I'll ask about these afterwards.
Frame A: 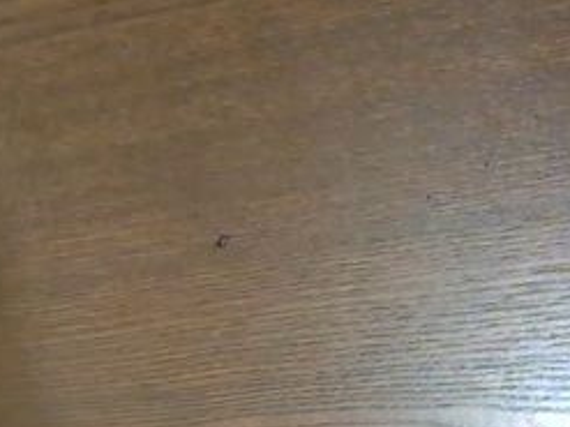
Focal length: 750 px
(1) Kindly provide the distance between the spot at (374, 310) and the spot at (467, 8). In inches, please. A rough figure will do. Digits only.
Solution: 4
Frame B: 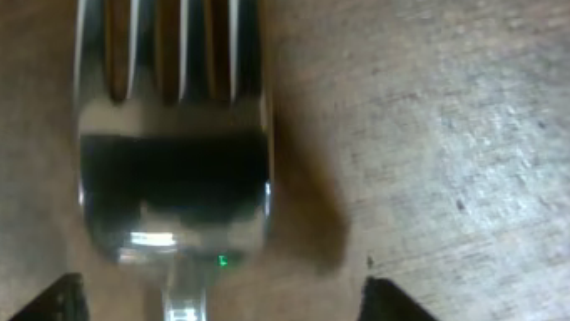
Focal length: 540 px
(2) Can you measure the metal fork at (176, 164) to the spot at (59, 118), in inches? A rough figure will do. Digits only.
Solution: 1
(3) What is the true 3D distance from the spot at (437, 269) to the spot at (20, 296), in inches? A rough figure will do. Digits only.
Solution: 3
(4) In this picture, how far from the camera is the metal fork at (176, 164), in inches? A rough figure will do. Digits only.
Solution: 3
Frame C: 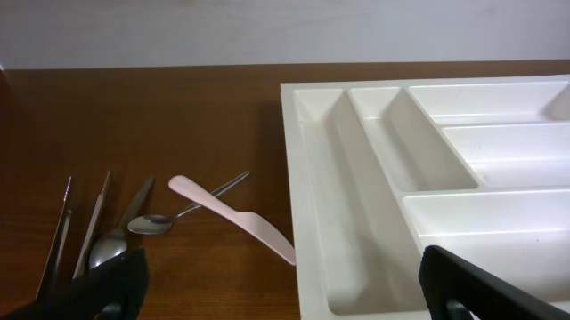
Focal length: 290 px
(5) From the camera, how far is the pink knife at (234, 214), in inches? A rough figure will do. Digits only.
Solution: 12
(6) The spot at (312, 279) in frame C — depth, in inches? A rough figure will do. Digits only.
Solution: 8
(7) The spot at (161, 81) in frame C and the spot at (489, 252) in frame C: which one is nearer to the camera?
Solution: spot at (489, 252) in frame C
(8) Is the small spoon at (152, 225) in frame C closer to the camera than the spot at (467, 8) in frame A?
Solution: No
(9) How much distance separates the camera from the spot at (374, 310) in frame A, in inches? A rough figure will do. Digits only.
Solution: 10
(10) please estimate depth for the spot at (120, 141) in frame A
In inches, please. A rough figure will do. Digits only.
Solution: 9
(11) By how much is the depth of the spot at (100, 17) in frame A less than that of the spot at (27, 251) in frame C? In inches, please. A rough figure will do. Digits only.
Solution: 2
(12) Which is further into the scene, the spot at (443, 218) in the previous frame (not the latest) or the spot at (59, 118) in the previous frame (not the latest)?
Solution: spot at (443, 218) in the previous frame (not the latest)
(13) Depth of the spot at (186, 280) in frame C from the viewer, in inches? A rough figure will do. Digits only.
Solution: 10
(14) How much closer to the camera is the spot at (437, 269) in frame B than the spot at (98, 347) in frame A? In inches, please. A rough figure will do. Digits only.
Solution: 6
